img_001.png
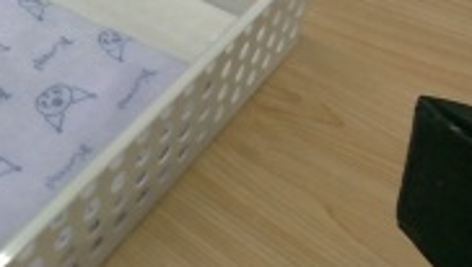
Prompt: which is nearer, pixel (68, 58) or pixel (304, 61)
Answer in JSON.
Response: {"estimate": "pixel (68, 58)"}

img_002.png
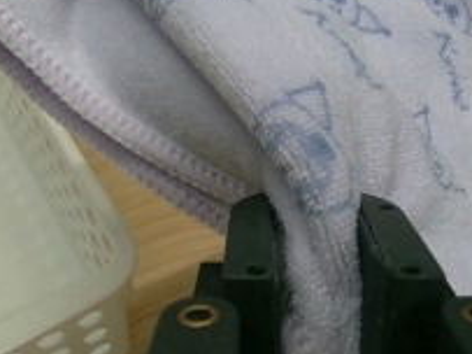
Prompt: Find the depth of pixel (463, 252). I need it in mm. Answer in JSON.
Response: {"estimate_mm": 135}

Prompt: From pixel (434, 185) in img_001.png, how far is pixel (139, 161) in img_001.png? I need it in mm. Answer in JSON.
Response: {"estimate_mm": 140}

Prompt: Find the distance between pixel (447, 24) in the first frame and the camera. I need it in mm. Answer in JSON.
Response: {"estimate_mm": 362}

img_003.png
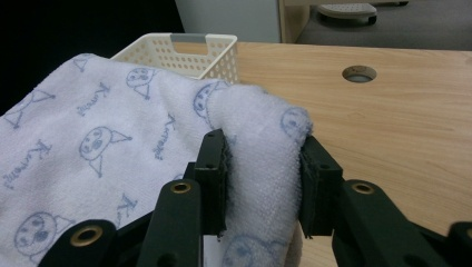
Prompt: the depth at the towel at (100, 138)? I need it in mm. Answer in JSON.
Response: {"estimate_mm": 125}

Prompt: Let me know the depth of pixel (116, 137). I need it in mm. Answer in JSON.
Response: {"estimate_mm": 124}

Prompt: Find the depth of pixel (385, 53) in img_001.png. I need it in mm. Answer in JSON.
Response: {"estimate_mm": 342}

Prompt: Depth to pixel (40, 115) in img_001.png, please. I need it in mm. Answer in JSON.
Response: {"estimate_mm": 255}

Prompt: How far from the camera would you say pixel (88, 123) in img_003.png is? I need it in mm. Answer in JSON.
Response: {"estimate_mm": 133}

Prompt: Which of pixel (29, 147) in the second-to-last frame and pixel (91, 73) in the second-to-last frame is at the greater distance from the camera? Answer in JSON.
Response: {"estimate": "pixel (29, 147) in the second-to-last frame"}

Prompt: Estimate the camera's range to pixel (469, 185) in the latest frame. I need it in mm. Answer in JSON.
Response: {"estimate_mm": 229}

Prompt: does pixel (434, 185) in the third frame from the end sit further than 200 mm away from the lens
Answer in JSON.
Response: {"estimate": false}

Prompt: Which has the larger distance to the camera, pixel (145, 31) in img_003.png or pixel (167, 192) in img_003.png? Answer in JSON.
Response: {"estimate": "pixel (145, 31) in img_003.png"}

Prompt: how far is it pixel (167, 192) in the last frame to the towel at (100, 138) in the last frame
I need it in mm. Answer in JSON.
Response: {"estimate_mm": 79}

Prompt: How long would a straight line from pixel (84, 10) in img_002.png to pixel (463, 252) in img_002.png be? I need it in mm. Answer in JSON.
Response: {"estimate_mm": 111}

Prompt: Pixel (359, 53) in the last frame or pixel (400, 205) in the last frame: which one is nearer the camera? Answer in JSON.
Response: {"estimate": "pixel (400, 205) in the last frame"}

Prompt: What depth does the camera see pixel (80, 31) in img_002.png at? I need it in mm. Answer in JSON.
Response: {"estimate_mm": 101}

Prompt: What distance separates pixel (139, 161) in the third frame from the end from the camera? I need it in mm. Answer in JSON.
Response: {"estimate_mm": 216}

